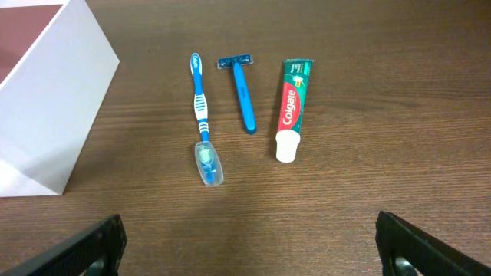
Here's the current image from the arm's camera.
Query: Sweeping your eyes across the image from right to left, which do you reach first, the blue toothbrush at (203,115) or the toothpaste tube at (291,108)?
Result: the toothpaste tube
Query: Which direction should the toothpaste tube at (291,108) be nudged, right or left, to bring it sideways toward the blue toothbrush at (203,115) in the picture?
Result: left
